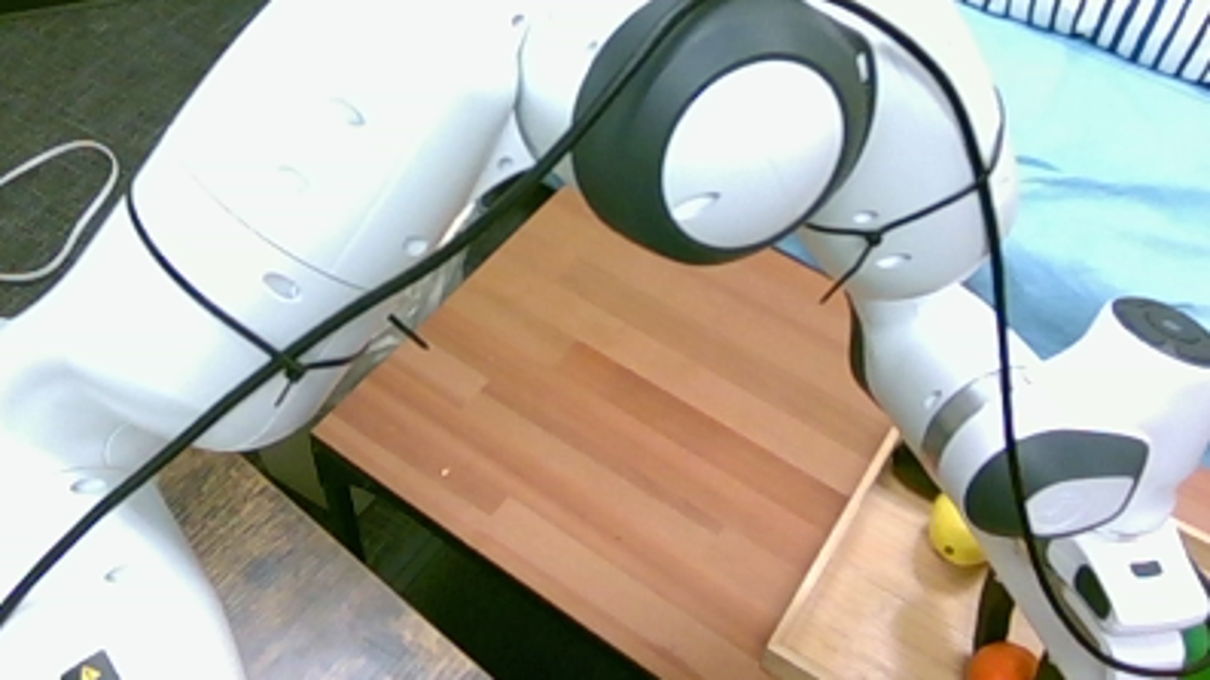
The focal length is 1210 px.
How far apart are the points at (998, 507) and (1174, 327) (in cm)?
14.5
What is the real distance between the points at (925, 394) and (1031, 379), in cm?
6.0
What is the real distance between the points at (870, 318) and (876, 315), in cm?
0.5
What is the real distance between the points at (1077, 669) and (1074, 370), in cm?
22.6
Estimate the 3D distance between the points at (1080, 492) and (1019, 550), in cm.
19.1
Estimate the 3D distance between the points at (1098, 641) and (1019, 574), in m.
0.08
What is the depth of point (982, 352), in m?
0.72
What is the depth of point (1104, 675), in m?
0.75
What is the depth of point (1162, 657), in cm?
72.5
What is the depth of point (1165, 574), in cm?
73.0
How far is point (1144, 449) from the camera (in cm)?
67.4
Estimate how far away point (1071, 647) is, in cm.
78.2
